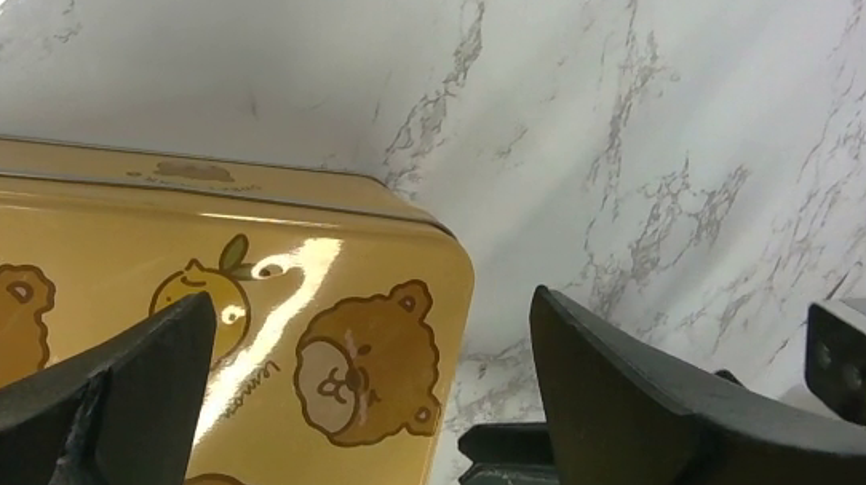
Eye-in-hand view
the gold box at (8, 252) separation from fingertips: 9cm
